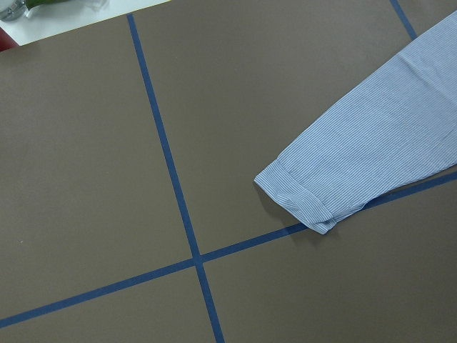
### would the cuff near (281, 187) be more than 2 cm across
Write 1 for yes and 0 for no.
1

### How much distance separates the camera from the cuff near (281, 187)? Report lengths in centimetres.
44.0 cm

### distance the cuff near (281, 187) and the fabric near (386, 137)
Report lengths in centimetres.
16.3 cm

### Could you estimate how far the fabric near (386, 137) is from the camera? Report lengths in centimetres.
45.8 cm

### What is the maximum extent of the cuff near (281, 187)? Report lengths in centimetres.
11.2 cm

